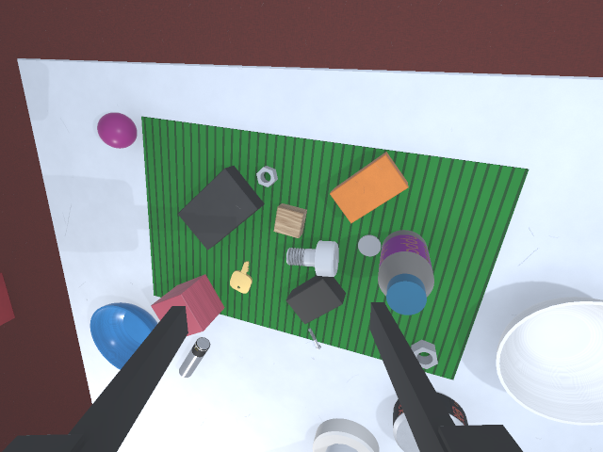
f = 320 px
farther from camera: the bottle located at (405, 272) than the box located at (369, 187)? No
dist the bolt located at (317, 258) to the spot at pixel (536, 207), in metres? Straight line: 0.209 metres.
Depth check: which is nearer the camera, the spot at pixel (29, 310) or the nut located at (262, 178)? The closer one is the nut located at (262, 178).
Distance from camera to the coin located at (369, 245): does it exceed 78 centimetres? No
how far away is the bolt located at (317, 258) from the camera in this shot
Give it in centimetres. It's 32.8 centimetres away.
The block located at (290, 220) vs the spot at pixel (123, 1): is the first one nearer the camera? Yes
